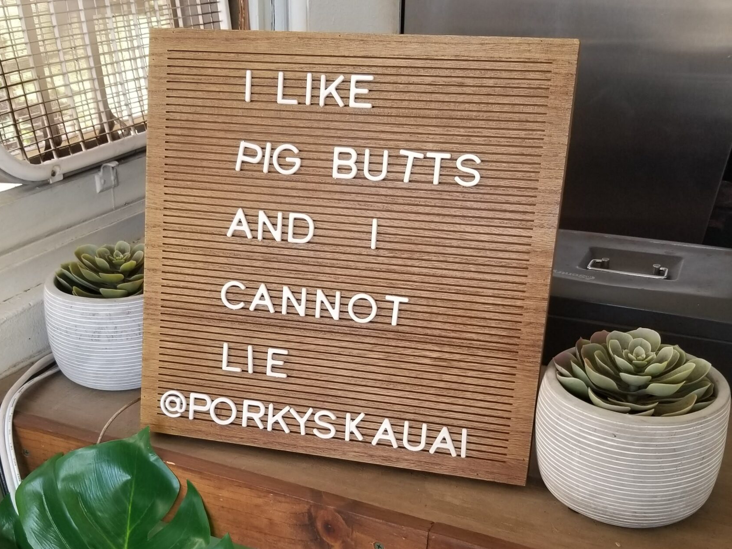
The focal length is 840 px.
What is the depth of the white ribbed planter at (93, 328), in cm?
87.9
